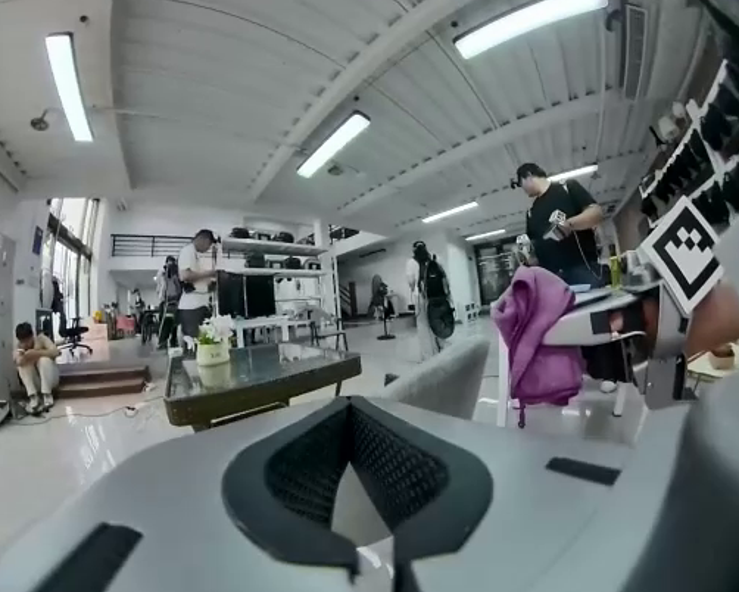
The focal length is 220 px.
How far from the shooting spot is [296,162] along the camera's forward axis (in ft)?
9.415

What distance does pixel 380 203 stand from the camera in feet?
15.220

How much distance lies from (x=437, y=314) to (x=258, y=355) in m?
2.228

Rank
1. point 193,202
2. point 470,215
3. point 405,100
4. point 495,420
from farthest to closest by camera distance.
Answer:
1. point 470,215
2. point 193,202
3. point 405,100
4. point 495,420

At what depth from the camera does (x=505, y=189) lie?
4.214 m

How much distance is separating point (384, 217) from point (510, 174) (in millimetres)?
2972

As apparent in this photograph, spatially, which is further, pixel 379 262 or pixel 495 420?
pixel 379 262

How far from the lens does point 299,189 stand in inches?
144.08

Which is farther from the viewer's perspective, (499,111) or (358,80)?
(499,111)

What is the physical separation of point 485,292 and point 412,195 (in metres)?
3.910

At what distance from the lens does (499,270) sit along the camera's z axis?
6.230 meters

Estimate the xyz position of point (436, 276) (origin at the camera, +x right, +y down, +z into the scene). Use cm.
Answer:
(82.4, -24.0, 270.2)

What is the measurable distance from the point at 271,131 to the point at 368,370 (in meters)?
3.300

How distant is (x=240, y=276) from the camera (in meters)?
2.135

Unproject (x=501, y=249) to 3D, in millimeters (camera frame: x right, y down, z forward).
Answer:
(3950, -1344, 6161)

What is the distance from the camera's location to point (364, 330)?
5.539 meters

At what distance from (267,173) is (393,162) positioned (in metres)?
1.959

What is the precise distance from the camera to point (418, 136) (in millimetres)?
2611

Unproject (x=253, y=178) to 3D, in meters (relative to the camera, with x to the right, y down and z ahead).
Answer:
(-1.837, -1.893, 3.036)

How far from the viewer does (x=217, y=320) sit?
752 mm

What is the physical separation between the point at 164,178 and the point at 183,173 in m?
0.385

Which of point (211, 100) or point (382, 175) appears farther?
point (382, 175)

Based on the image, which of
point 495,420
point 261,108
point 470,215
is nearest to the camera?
point 495,420
